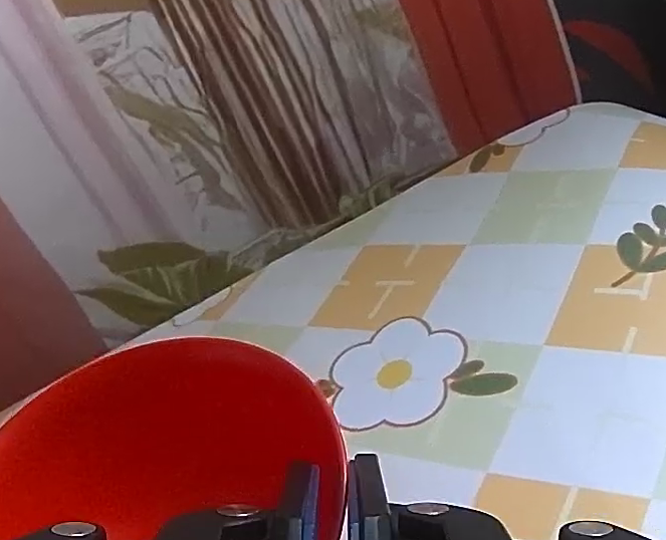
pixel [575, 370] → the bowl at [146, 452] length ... 15 cm
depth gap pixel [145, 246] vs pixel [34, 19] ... 9 cm
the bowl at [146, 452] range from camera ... 20 cm
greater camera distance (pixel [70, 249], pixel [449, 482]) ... Pixel [70, 249]
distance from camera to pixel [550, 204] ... 34 cm
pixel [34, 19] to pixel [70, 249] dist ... 16 cm
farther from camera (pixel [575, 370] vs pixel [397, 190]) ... Pixel [397, 190]
